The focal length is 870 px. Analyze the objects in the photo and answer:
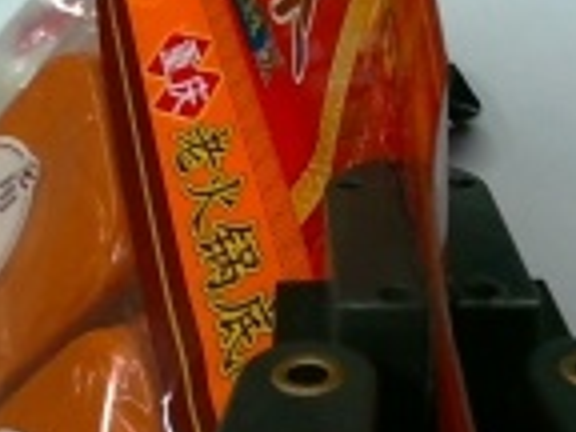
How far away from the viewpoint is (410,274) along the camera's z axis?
8.5cm

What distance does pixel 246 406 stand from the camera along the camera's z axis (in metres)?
0.069

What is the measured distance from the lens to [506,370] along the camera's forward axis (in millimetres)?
80

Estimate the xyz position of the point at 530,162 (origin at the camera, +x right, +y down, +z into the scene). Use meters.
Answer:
(0.068, -0.015, 0.239)

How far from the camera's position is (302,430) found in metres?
0.066

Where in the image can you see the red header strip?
[282, 70]

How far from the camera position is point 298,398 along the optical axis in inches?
2.75

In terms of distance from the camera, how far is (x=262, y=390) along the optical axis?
0.234ft

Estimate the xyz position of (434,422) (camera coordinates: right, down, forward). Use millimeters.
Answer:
(13, 18, 79)

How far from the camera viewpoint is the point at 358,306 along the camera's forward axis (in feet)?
0.264

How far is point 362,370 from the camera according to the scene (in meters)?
0.073

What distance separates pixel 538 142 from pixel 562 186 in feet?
0.058
